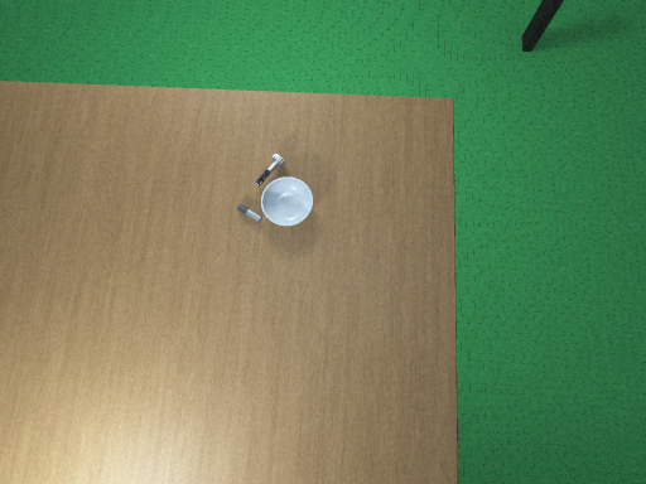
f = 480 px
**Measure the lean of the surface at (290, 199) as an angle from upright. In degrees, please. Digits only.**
88

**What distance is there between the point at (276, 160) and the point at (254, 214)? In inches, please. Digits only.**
4.6

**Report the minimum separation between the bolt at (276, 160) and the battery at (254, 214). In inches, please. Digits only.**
1.8

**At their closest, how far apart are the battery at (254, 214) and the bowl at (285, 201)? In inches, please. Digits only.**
0.5

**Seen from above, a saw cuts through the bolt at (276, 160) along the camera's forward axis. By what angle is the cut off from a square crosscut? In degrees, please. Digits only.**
51

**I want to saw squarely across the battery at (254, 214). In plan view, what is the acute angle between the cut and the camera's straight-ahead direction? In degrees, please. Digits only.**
32

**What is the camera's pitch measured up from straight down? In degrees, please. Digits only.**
15

